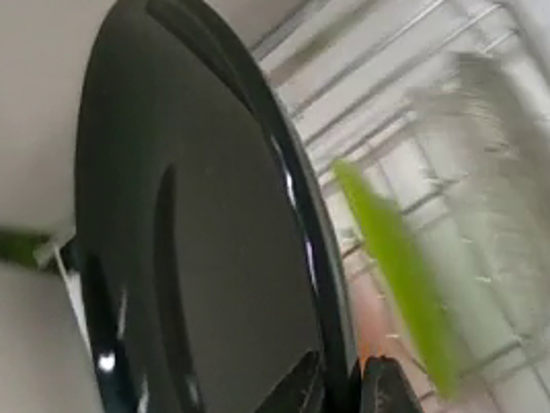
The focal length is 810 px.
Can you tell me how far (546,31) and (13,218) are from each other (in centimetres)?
45.6

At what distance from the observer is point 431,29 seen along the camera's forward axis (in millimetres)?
545

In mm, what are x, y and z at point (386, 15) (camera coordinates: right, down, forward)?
(79, -132, 571)

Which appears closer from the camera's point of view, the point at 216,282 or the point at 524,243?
the point at 216,282

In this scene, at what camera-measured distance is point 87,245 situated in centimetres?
24.2

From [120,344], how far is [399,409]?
148 millimetres

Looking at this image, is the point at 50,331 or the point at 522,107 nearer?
the point at 522,107

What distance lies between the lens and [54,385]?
0.674m

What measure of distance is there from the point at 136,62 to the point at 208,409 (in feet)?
0.294

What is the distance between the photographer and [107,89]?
21.8 centimetres

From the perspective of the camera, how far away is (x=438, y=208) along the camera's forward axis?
0.516 m

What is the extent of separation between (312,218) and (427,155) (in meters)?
0.408

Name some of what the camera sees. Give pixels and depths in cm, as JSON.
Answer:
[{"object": "black plate", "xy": [179, 255], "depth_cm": 21.4}]

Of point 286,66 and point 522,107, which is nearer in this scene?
point 522,107

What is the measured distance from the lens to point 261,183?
16.7 cm

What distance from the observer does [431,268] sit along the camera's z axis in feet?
1.672

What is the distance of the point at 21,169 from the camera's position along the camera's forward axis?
66.0cm

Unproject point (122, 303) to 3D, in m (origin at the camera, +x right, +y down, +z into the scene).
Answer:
(-0.044, 0.028, 0.239)
